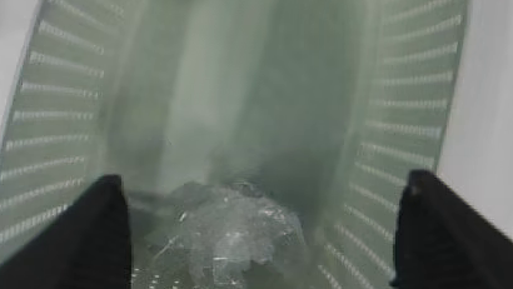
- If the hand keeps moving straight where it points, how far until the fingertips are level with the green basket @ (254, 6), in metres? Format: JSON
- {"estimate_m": 0.201}
